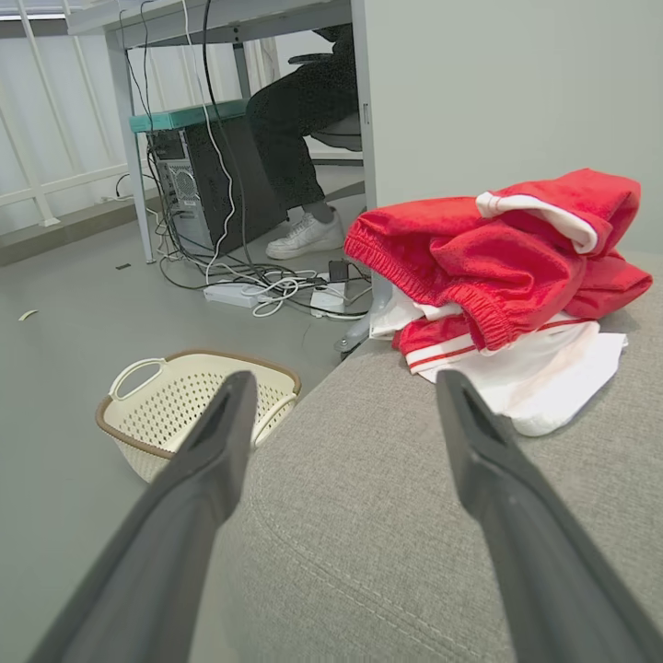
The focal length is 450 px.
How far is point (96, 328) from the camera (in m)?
1.297
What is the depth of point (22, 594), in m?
0.609
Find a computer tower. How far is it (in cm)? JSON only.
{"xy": [201, 185], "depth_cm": 149.4}
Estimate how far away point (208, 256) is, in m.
1.642
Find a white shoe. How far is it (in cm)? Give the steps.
Location: (307, 234)
Opposite edges: (270, 242), (341, 226)
Apparent span = √((341 - 270)² + (242 - 226)²) = 73 px
True span ≈ 26.2 cm
Distance = focal length × true span / apparent span = 450 × 26.2 / 73 = 161.5 cm
